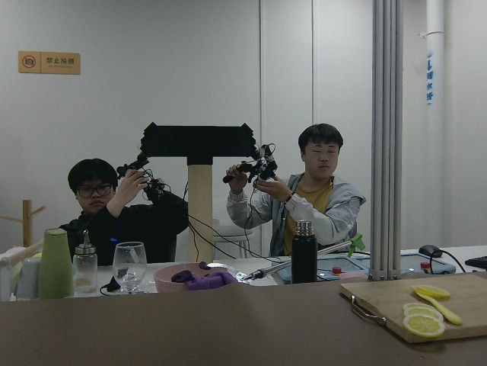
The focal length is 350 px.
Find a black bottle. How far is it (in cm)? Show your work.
Pixel: (305, 244)
Opposite edges: (292, 252), (316, 252)
Size in the image = 316 - 292 = 24 px
Physical size: about 6.5 cm
Depth = focal length * physical size / size in the image = 350 * 6.5 / 24 = 94.8 cm
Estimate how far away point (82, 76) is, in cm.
248.9
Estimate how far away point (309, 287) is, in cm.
79.0
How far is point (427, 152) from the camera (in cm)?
268.5
